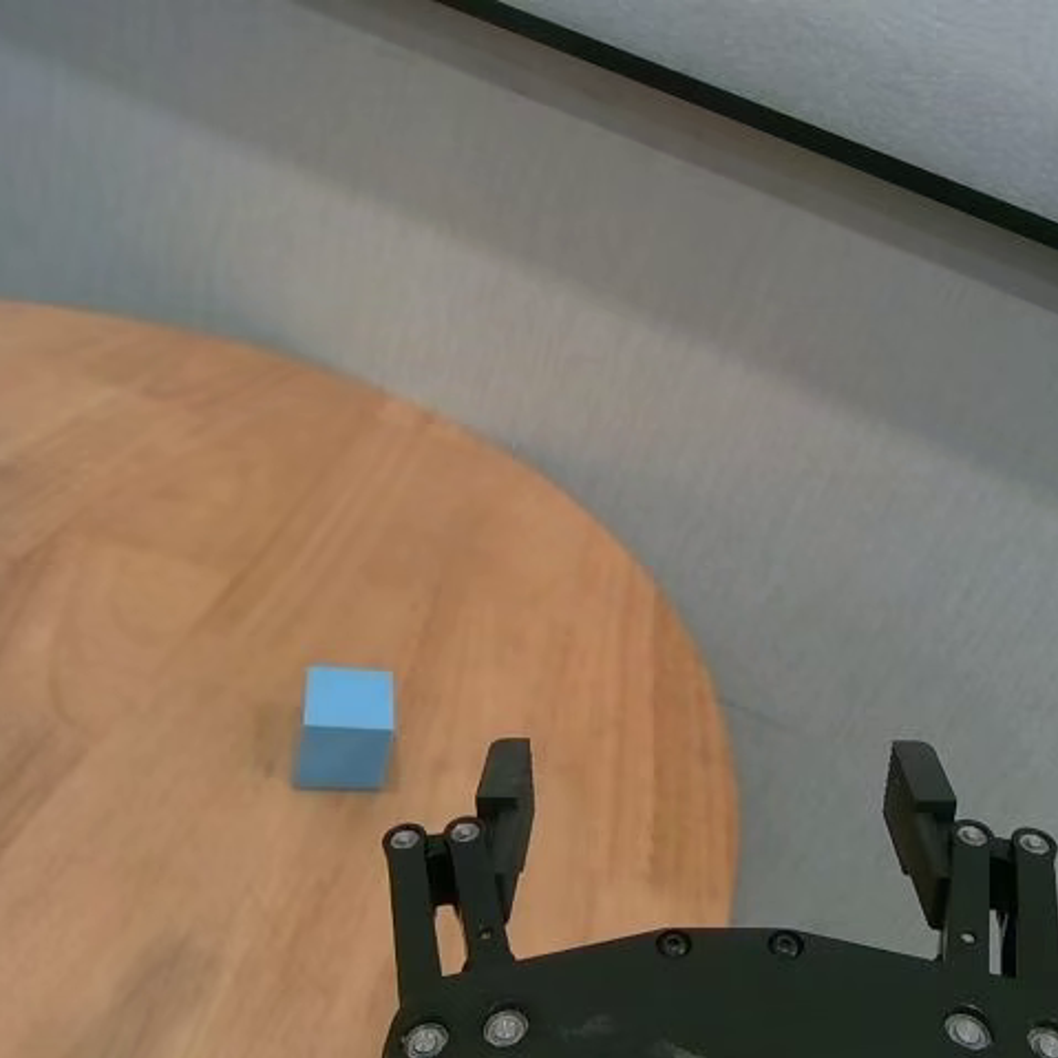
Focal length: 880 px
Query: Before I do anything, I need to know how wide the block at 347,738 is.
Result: I'd say 0.029 m.
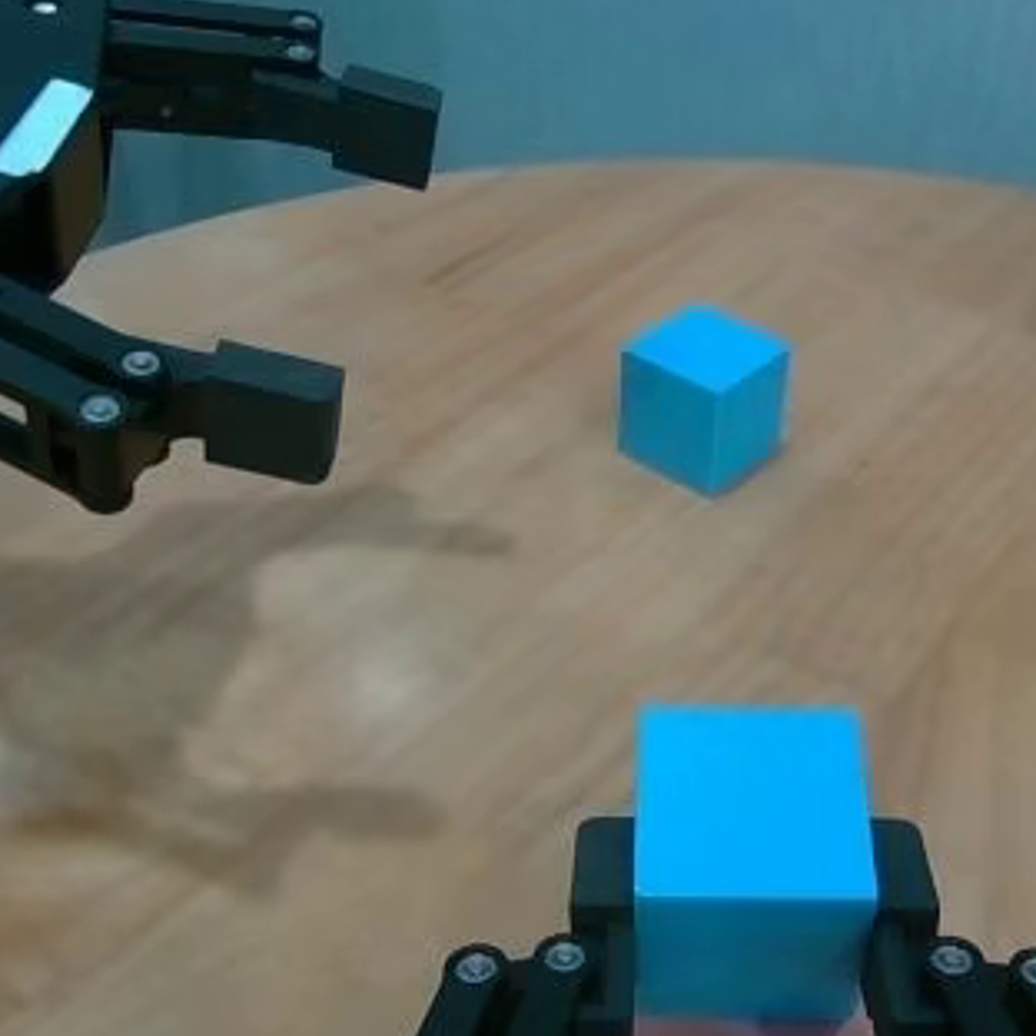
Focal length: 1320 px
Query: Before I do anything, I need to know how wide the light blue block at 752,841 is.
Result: I'd say 0.027 m.
